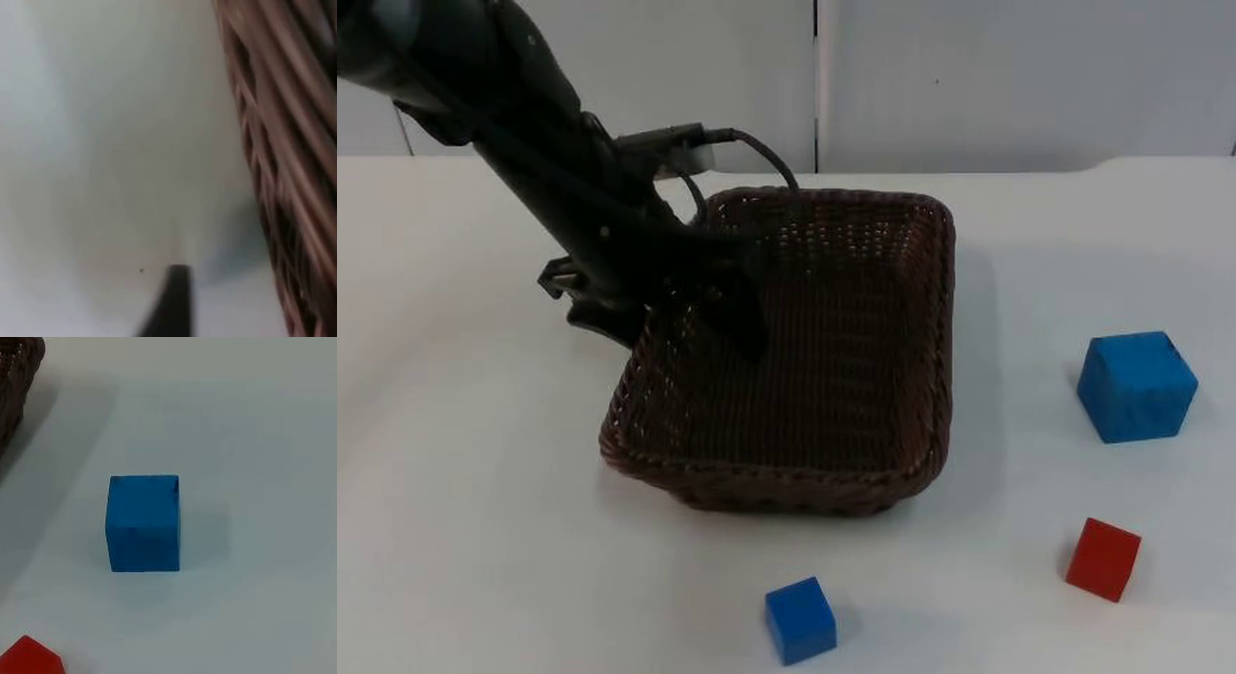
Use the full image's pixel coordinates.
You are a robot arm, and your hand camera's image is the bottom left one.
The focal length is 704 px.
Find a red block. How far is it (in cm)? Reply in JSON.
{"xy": [28, 672], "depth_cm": 42.5}
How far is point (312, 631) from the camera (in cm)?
47.4
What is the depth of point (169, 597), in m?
0.494
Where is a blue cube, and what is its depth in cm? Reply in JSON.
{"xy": [143, 523], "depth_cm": 46.9}
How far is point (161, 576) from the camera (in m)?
0.506
